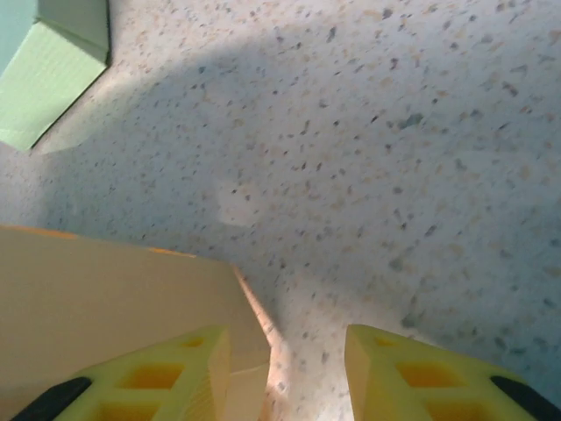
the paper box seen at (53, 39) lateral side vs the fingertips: Left.
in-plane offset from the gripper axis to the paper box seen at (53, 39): Left by 137 mm, then up by 76 mm.
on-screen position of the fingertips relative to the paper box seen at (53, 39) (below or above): Below.
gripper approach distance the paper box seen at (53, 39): 157 mm.
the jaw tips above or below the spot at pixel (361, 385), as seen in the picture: Above.
